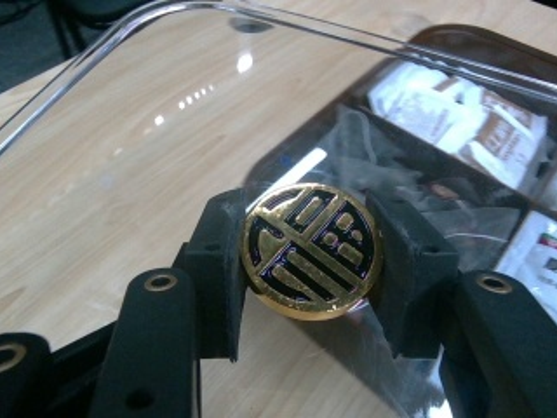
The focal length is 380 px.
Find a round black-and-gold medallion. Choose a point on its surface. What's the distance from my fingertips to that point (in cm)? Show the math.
Where the fingertips would meet: pixel (304, 231), depth ≈ 11.2 cm
Round black-and-gold medallion: pixel (312, 248), depth ≈ 8.9 cm
Ahead = object depth - fingertip depth = 8.9 - 11.2 = -2.3 cm
Right of the fingertips ≈ 0.0 cm
Down from the fingertips ≈ 0.3 cm
Total distance = sqrt(ahead^2 + right^2 + down^2) = sqrt((-2.3)^2 + 0.0^2 + 0.3^2) = 2.3 cm
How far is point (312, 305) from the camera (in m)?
0.083
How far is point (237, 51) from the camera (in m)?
0.372
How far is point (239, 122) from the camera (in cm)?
31.6
